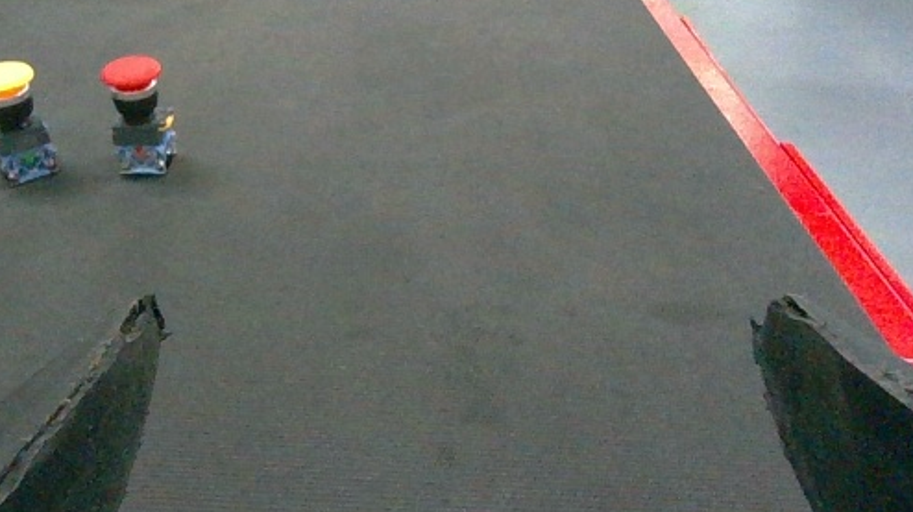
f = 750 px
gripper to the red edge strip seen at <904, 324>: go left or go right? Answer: right
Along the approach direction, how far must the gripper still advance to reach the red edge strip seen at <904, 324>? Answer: approximately 23.2 cm
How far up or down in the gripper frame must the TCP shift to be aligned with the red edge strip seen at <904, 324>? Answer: down by 21.6 cm
